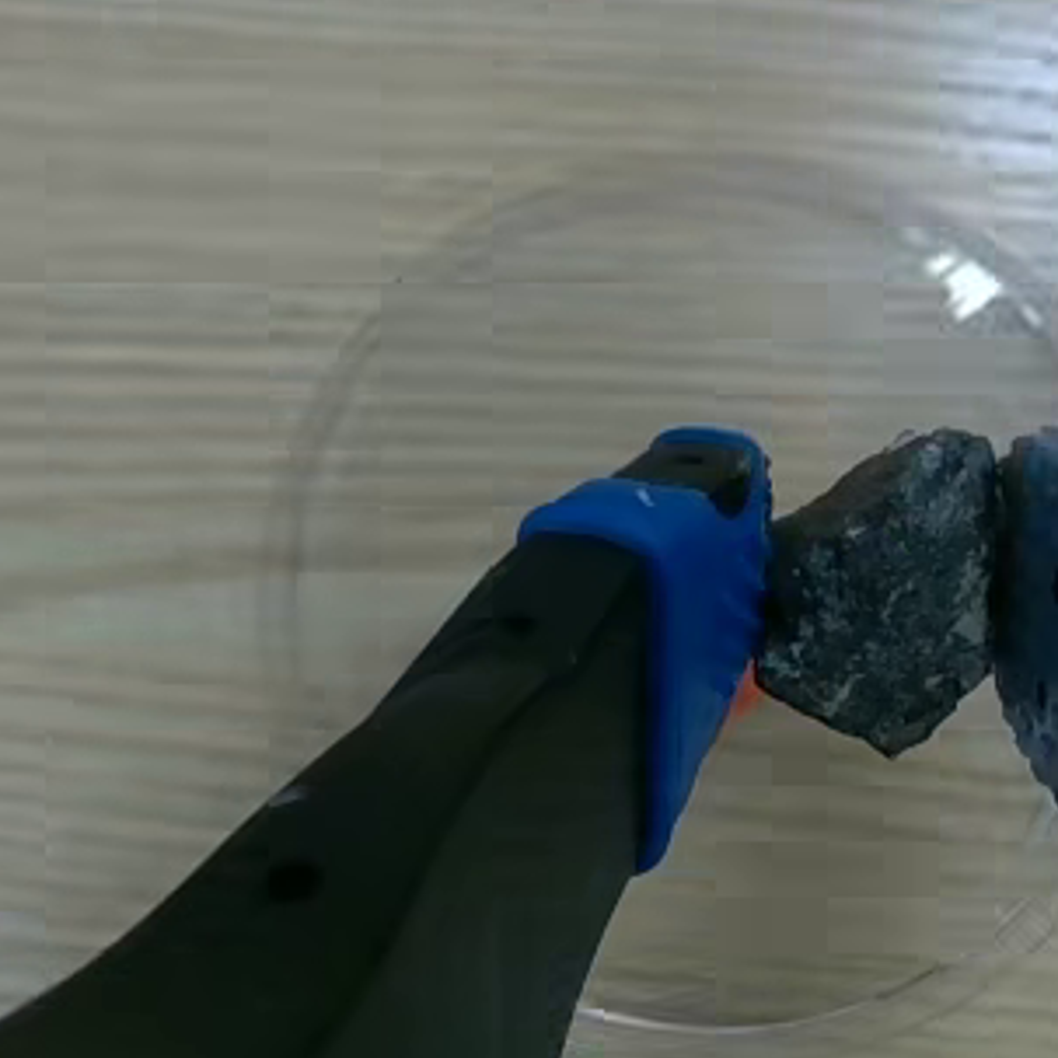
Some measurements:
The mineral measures 0.9 inches across.
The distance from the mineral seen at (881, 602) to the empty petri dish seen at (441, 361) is 2.2 inches.
